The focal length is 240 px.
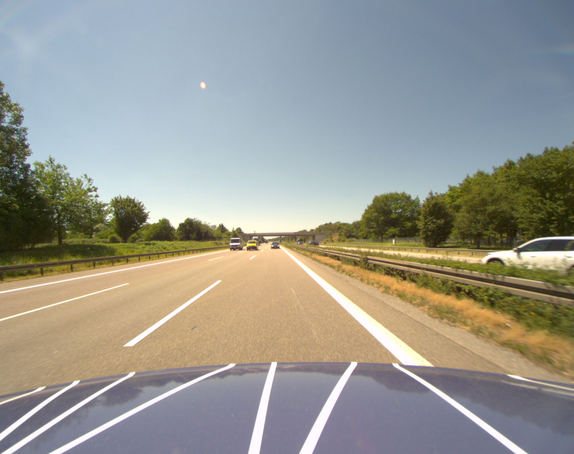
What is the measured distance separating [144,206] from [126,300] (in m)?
35.7

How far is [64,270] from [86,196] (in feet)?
35.4

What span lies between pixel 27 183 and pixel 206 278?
20.2 m

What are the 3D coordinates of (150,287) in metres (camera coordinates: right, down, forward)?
(-5.46, 2.41, 8.98)

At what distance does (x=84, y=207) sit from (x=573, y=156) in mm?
44646

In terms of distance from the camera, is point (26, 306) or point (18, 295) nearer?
point (26, 306)

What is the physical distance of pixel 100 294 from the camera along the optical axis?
769cm

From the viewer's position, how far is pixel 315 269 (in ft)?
42.6

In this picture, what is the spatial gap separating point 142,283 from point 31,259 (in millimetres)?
13079

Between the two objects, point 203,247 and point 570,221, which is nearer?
point 570,221

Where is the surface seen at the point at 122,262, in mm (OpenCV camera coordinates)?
(-15427, 3398, 21122)

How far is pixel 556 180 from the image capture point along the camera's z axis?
2290cm

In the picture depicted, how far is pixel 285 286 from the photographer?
840 centimetres

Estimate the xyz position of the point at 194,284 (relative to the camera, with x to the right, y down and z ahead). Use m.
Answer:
(-3.79, 2.36, 9.23)

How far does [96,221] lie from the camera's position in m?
23.6

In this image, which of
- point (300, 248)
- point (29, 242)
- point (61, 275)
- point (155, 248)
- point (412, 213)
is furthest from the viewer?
point (412, 213)

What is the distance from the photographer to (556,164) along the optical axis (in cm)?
2293

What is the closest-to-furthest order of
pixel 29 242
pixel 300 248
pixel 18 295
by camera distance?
pixel 18 295 < pixel 29 242 < pixel 300 248

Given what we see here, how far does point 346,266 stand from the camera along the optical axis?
13.3 meters

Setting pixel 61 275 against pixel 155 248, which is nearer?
pixel 61 275

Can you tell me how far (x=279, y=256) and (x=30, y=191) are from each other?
21831 mm

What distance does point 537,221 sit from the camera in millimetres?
25032

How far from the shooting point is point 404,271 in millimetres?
7611
